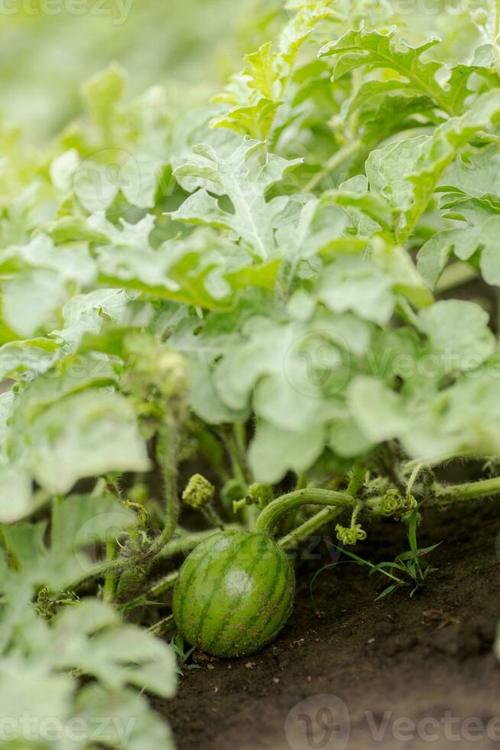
Of the striped watermelon and point column 356, row 163, the camera is farther from point column 356, row 163.
The distance from the striped watermelon located at column 234, row 594 to the hairy vine stem located at column 299, row 501 is 8.0 cm.
The camera's distance to the hairy vine stem located at column 299, row 501 comes out to 85.4 cm.
In this image, the depth of point column 251, row 231 is roughly 81.0 cm.
The straight-line distance between point column 468, row 404 and point column 251, row 231 is 20.0 cm.
Seen from the camera, point column 475, row 640 lies at a depth of 74.7 cm.
